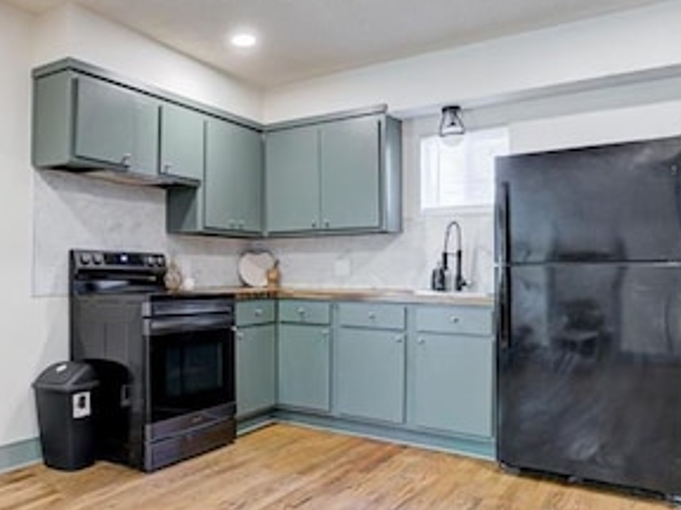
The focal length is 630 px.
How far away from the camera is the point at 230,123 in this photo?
174 inches

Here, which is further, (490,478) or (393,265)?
(393,265)

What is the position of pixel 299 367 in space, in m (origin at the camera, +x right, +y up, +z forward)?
(-0.32, -0.78, 4.38)

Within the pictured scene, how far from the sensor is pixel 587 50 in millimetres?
3867

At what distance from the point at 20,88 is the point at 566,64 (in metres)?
3.08

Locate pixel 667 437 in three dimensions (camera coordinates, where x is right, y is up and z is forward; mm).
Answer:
(1473, -860, 3294)

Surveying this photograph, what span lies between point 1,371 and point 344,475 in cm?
189

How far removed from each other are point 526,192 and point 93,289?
8.11ft

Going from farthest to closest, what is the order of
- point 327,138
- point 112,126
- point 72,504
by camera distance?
1. point 327,138
2. point 112,126
3. point 72,504

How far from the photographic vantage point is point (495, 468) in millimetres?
3682

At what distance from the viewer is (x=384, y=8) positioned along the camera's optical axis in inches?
139

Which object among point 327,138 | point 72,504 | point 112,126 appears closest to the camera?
point 72,504

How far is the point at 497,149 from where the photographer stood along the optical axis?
443cm

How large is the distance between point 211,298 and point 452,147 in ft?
6.54

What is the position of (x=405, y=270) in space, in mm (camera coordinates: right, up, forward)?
(408, -112, 4617)

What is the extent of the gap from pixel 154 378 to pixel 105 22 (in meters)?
2.04

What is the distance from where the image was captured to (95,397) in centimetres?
330

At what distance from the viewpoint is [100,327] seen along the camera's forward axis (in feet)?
11.0

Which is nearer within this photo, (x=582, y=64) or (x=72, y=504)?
(x=72, y=504)

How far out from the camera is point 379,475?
134 inches

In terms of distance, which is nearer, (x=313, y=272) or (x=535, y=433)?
(x=535, y=433)

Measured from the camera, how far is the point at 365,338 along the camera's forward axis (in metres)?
4.17

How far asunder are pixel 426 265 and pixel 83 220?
92.1 inches
